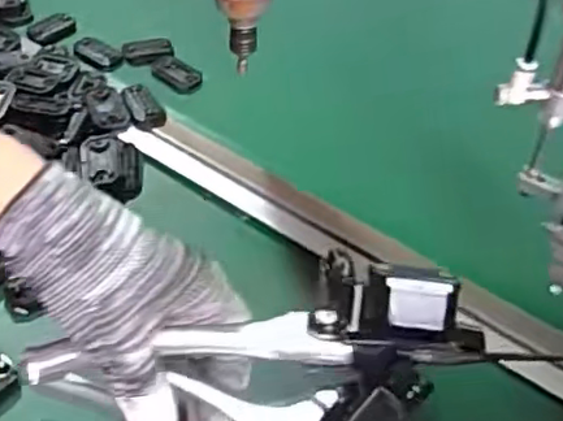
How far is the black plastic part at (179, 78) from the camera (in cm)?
60.9
